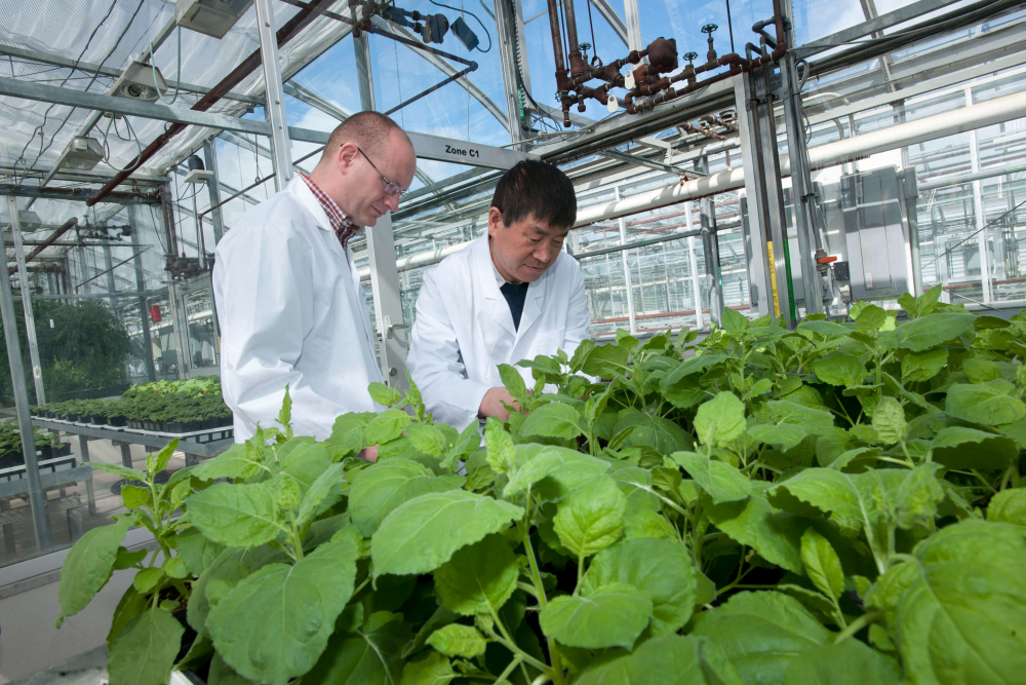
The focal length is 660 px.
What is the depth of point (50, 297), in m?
2.35
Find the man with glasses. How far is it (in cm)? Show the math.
Pixel: (309, 284)
Opposite edges: (250, 435), (361, 112)
Apparent size = sqrt((361 - 250)^2 + (435 - 112)^2) = 342 px
Physical size ≈ 82.7 cm
Distance = focal length * physical size / apparent size = 660 * 82.7 / 342 = 159.6 cm
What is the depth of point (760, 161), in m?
2.64
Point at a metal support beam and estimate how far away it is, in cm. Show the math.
Pixel: (801, 182)
Opposite edges: (786, 0), (814, 311)
Apparent size = sqrt((814 - 786)^2 + (311 - 0)^2) = 312 px
Physical size ≈ 124.8 cm
Distance = focal length * physical size / apparent size = 660 * 124.8 / 312 = 264.0 cm
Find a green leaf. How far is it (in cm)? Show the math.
Pixel: (435, 530)
Opposite edges: (370, 555), (518, 506)
Apparent size = sqrt((518 - 370)^2 + (555 - 506)^2) = 156 px
Physical size ≈ 14.7 cm
Distance = focal length * physical size / apparent size = 660 * 14.7 / 156 = 62.2 cm
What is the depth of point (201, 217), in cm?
268.9
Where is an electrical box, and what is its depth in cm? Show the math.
Pixel: (875, 234)
Opposite edges: (870, 172), (881, 298)
Apparent size = sqrt((881 - 870)^2 + (298 - 172)^2) = 126 px
Physical size ≈ 59.3 cm
Distance = focal length * physical size / apparent size = 660 * 59.3 / 126 = 310.6 cm
